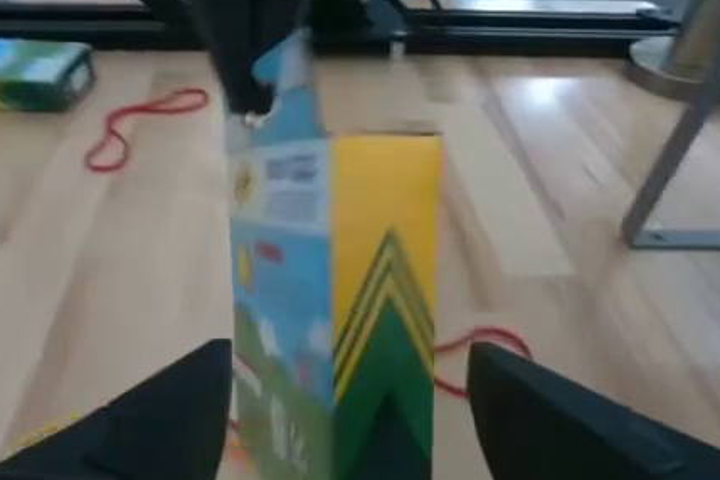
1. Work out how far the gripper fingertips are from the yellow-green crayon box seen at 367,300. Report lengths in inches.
0.5
